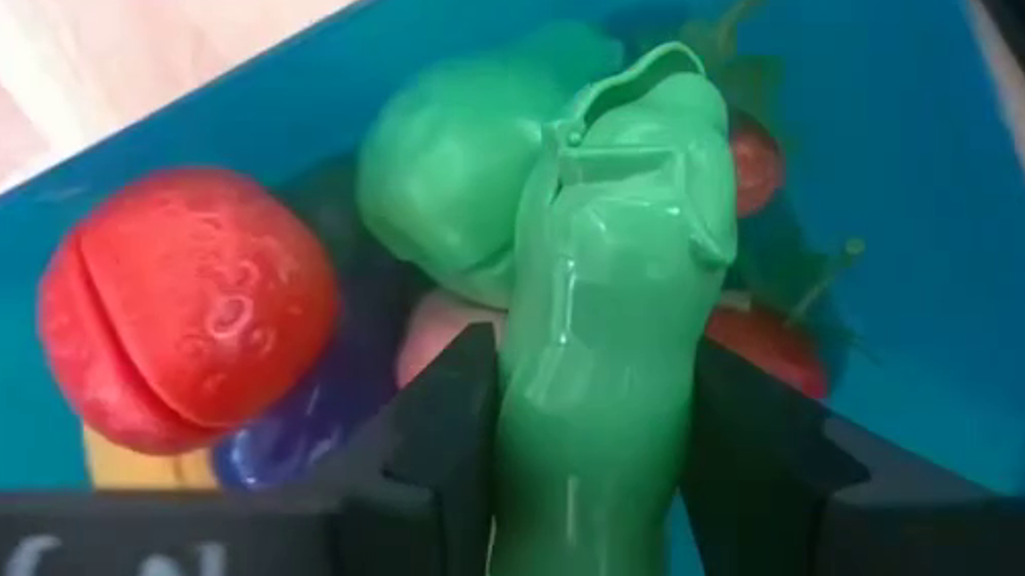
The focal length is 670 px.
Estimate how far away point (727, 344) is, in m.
0.13
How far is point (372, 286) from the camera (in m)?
0.14
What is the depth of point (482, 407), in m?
0.08
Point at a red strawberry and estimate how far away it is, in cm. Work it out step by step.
Pixel: (182, 309)
Opposite edges: (67, 397), (298, 219)
Size in the image = √((298 − 67)² + (397 − 219)²) = 292 px
Real size ≈ 4.2 cm
Distance = focal length × real size ÷ size in the image = 670 × 4.2 ÷ 292 = 9.6 cm
